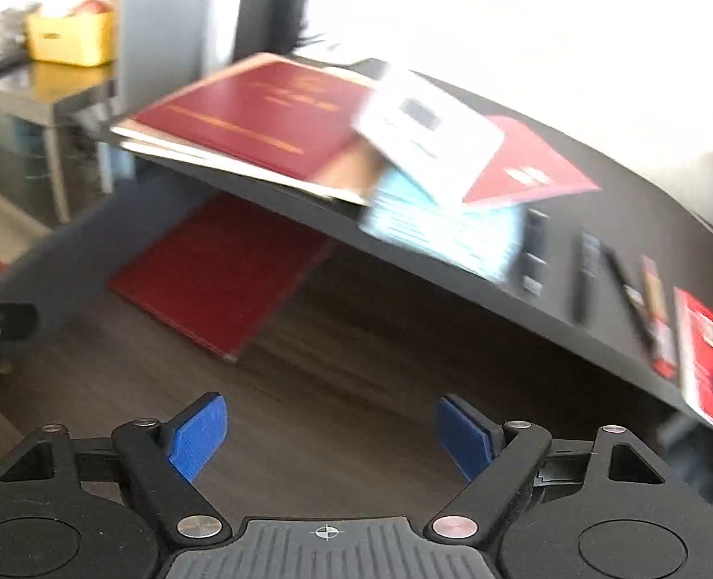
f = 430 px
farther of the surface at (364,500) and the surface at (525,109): The surface at (525,109)
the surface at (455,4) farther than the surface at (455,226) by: 28.8 centimeters
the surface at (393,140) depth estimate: 27.3 centimeters
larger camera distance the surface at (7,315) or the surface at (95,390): The surface at (95,390)
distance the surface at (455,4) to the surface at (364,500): 64.8 centimeters
